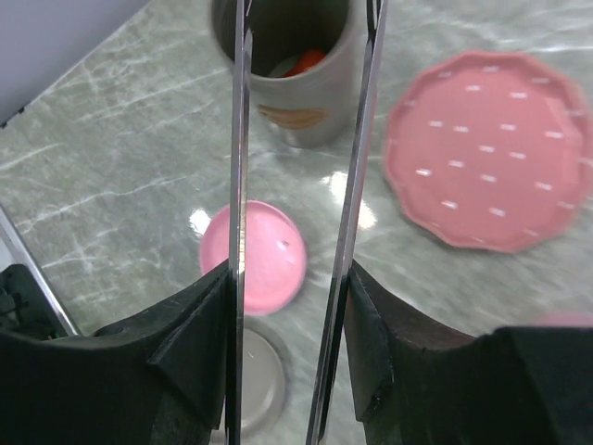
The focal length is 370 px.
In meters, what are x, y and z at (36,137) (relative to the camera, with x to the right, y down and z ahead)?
(-0.324, -0.100, 0.437)

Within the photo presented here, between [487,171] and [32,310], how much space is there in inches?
20.09

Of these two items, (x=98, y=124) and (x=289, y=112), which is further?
(x=98, y=124)

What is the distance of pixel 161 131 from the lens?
415mm

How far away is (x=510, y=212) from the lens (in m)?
0.349

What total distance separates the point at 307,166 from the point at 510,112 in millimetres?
209

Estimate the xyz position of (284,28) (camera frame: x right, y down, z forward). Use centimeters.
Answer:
(-1.7, -18.0, 33.9)

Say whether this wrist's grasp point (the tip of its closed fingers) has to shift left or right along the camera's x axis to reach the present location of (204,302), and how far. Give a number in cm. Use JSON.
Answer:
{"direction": "left", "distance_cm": 2.1}

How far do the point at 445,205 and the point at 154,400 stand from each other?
0.341 m

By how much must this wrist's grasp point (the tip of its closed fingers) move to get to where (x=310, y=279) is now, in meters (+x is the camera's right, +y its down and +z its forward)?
(0.013, 0.043, 0.229)

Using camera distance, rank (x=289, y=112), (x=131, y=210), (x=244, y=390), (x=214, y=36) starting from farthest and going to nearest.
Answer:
(x=131, y=210), (x=244, y=390), (x=289, y=112), (x=214, y=36)

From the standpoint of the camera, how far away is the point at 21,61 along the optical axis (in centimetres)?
42.8

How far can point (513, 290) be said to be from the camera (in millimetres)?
352

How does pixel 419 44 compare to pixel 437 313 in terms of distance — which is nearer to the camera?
pixel 437 313

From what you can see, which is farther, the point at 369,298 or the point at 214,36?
the point at 214,36

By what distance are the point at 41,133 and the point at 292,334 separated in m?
0.383

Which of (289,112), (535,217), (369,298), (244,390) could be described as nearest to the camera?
(369,298)

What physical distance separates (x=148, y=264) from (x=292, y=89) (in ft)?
0.867

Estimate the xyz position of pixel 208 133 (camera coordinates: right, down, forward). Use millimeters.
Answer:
(-106, -97, 407)

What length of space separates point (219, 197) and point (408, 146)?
0.207 meters

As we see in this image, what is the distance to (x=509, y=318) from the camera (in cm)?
35.0

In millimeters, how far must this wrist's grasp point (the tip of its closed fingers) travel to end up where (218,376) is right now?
54

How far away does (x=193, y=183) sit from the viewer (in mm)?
404

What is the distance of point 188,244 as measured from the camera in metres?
0.399

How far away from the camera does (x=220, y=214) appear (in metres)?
0.366

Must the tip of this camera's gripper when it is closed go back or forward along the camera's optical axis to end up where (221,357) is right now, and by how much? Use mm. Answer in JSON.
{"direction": "back", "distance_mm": 37}

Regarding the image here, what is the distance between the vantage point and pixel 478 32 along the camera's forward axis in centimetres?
37.8
